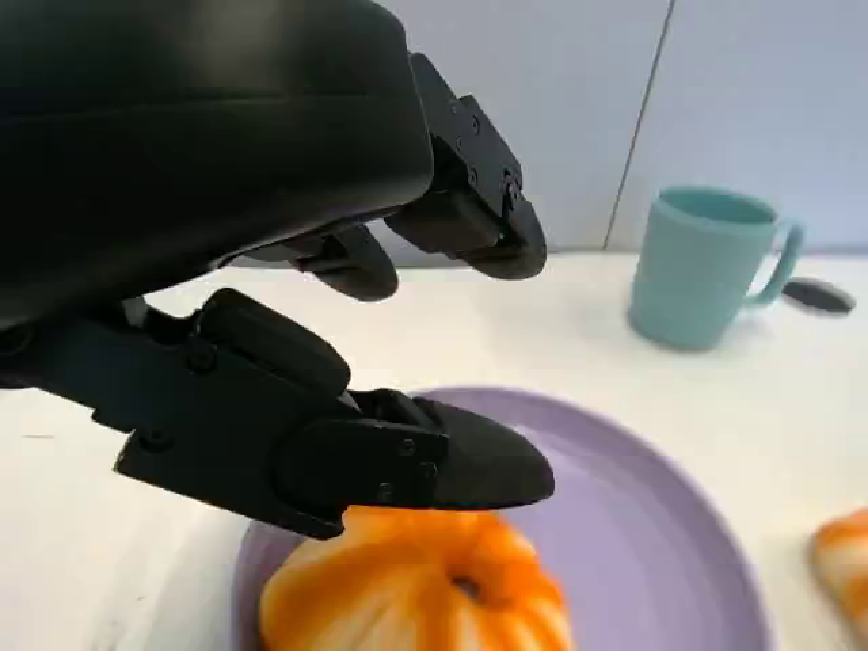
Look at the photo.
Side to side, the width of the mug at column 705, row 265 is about 9.9 centimeters.
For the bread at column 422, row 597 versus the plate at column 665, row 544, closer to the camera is the bread.
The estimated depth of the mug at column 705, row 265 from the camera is 31.8 centimeters.
